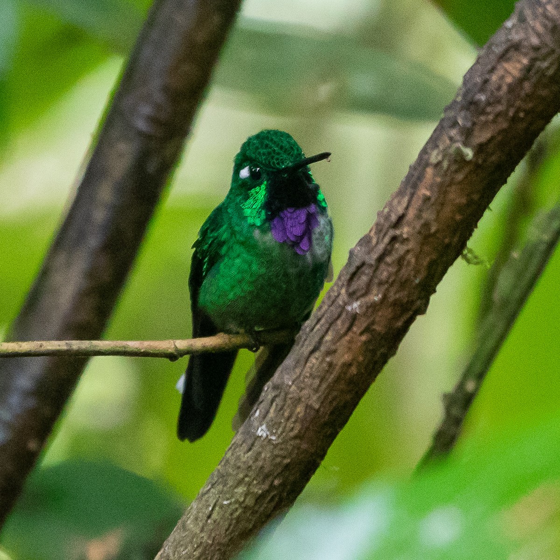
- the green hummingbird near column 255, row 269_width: 0.032 m
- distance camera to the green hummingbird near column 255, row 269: 0.256 m
